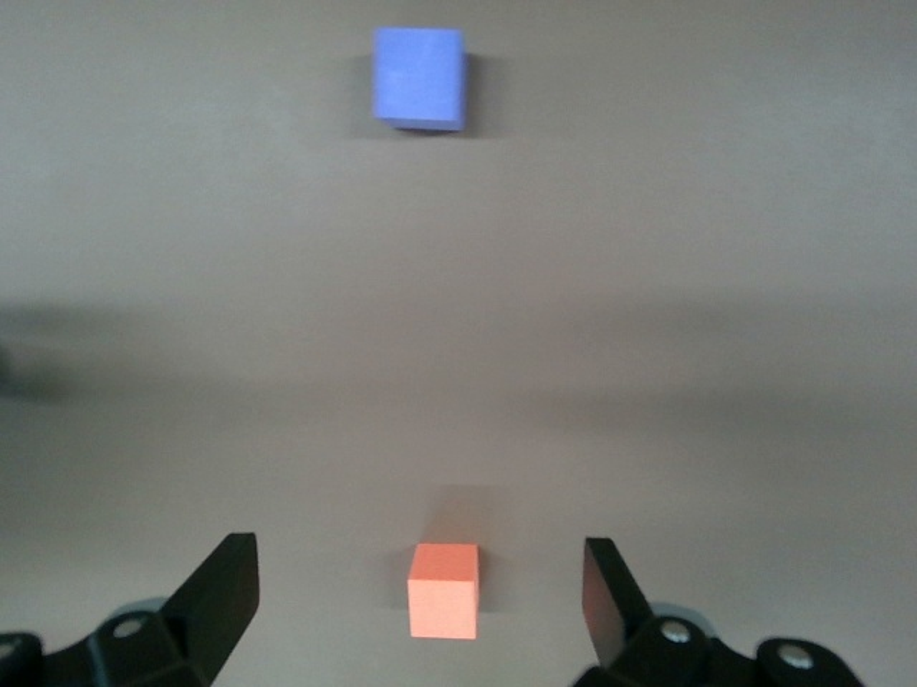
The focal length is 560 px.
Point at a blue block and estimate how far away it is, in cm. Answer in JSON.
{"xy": [419, 63], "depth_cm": 38.5}
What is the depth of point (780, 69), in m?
0.424
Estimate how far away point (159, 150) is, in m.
0.473
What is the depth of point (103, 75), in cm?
45.9
